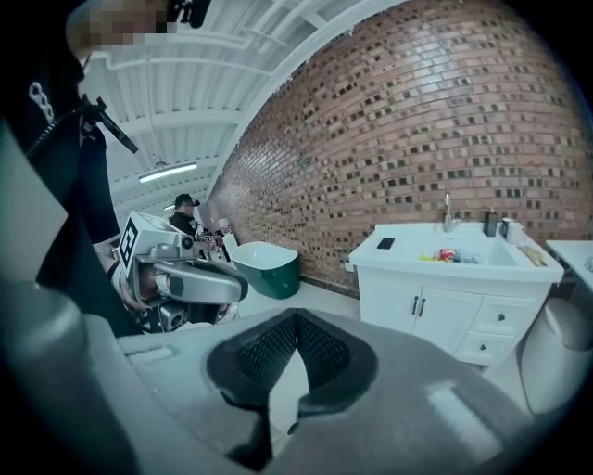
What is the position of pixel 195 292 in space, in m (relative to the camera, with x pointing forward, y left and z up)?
(0.119, 0.103, -0.054)

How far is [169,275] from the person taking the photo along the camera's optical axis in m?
0.115

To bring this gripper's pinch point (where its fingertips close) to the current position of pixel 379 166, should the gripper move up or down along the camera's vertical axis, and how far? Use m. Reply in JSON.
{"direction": "up", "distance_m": 0.548}

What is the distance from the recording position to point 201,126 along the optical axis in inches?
66.35

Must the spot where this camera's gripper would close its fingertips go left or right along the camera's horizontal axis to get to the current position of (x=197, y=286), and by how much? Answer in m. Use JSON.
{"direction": "left", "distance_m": 0.092}

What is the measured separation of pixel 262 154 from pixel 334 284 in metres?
1.855

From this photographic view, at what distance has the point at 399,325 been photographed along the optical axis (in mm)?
622

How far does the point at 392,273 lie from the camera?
1.914 ft

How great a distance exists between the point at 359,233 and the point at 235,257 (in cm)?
175.1

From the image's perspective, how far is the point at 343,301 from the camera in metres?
1.415

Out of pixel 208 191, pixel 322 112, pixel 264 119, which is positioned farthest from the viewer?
pixel 208 191

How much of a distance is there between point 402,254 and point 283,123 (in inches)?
62.27

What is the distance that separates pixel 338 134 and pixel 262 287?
6.061ft

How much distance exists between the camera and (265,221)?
7.188 ft

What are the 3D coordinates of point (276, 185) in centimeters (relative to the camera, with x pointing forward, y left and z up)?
(167.8, 26.0, 66.8)

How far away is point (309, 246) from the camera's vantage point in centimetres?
165.2

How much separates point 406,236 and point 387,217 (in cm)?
21.2

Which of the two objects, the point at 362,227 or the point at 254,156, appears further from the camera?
the point at 254,156

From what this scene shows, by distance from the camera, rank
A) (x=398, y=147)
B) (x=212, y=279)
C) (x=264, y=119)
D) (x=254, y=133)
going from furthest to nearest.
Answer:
(x=254, y=133) > (x=264, y=119) > (x=398, y=147) > (x=212, y=279)

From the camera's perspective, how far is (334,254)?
142.2 cm

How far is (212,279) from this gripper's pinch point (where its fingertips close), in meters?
0.079

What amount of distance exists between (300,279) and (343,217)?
118.8 cm

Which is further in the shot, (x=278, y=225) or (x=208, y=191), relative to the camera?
(x=208, y=191)

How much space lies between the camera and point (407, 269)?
1.609 feet

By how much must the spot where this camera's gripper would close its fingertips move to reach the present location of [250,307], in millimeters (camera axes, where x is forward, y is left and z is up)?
(1586, 608, -850)

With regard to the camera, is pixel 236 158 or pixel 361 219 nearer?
pixel 361 219

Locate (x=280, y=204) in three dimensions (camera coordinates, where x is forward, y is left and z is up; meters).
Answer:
(1.767, 0.220, 0.438)
